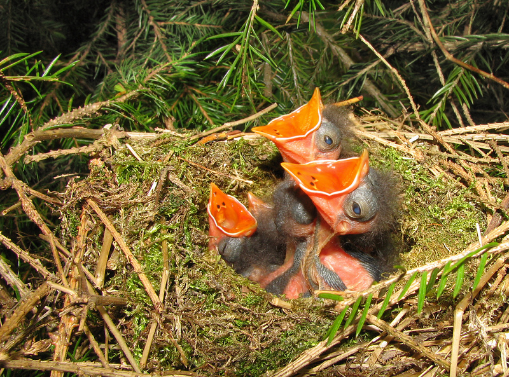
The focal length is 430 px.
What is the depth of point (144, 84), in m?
0.205
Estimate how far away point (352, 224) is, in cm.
19.5
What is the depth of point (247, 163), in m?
0.245
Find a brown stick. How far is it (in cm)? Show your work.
Pixel: (128, 256)
Endpoints: (89, 198), (161, 311)
Size in pixels = √((161 − 89)² + (311 − 198)²) = 134 px
True size ≈ 5.5 cm
Distance from the camera = focal length × true size / size in pixels = 430 × 5.5 / 134 = 17.6 cm
